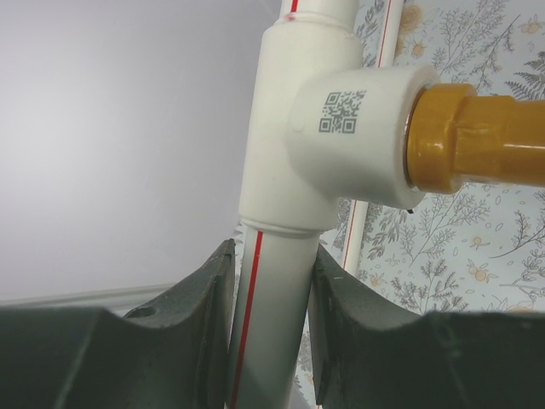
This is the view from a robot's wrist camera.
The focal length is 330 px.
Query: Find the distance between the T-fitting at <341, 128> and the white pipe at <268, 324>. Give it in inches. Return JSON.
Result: {"estimate_in": 2.7}
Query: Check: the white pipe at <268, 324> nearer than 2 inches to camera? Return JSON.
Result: {"estimate": false}
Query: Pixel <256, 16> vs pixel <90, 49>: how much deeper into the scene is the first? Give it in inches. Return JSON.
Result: {"estimate_in": 3.5}
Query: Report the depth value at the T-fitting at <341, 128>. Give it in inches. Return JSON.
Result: {"estimate_in": 3.5}
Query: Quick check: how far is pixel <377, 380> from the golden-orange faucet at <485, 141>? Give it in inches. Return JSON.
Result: {"estimate_in": 2.2}
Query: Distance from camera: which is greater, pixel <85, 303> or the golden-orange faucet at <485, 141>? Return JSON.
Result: {"estimate": "pixel <85, 303>"}
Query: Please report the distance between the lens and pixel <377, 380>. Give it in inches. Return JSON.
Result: {"estimate_in": 2.3}
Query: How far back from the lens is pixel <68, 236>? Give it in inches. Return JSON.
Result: {"estimate_in": 20.5}
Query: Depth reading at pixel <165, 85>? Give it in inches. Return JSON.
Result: {"estimate_in": 18.6}
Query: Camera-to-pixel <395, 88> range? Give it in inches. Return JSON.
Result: {"estimate_in": 3.3}
